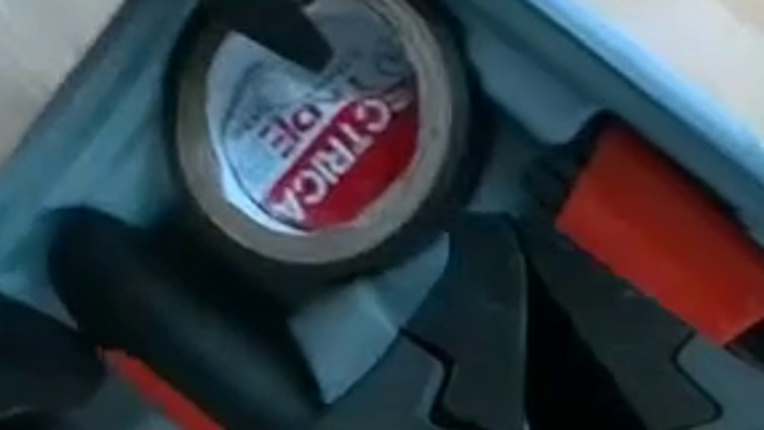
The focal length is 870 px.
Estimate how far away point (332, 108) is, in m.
0.12
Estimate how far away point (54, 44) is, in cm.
14.8
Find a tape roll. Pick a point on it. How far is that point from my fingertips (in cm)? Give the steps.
Where the fingertips would meet: at (525, 266), depth ≈ 10.9 cm
Tape roll: at (321, 156), depth ≈ 12.3 cm
Forward = object depth - fingertip depth = 12.3 - 10.9 = 1.4 cm
Right of the fingertips ≈ -2.7 cm
Down from the fingertips ≈ -1.3 cm
Distance = √(forward² + right² + down²) = √(1.4² + (-2.7)² + (-1.3)²) = 3.3 cm
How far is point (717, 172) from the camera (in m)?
0.11
